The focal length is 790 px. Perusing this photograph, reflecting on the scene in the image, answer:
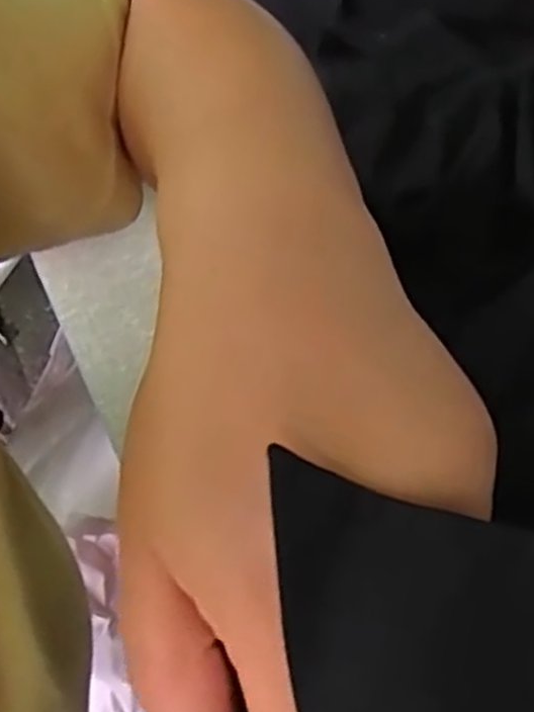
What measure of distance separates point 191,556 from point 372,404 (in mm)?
48

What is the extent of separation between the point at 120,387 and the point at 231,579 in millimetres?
291

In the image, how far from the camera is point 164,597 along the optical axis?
17.1cm

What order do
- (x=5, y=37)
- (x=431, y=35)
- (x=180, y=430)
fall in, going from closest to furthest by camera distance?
(x=180, y=430), (x=5, y=37), (x=431, y=35)

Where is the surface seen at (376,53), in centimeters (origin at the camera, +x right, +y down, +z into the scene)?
(6.6, -18.3, 45.8)

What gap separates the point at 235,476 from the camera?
16.1 centimetres

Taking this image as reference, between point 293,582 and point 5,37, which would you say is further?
point 5,37

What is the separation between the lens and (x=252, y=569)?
163mm

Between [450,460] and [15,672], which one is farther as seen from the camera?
[15,672]

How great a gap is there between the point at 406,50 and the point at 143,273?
20.8cm

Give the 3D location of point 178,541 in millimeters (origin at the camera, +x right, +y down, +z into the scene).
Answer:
(-18, 37, 169)

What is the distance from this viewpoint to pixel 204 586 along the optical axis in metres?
0.169

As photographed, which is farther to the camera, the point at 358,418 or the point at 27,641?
the point at 27,641

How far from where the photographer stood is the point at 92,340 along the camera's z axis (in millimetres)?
461

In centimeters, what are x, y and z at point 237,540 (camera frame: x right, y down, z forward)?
(-0.6, 3.6, 16.3)

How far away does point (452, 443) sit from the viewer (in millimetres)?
173

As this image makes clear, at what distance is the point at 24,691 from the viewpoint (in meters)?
0.248

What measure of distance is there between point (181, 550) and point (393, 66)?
0.360 metres

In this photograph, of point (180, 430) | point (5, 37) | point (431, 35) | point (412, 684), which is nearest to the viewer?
point (412, 684)

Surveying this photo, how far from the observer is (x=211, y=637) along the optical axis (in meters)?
0.173

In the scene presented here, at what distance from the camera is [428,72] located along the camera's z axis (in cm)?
43.0

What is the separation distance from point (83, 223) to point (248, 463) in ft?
0.497

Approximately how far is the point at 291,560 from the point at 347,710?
2.6 cm
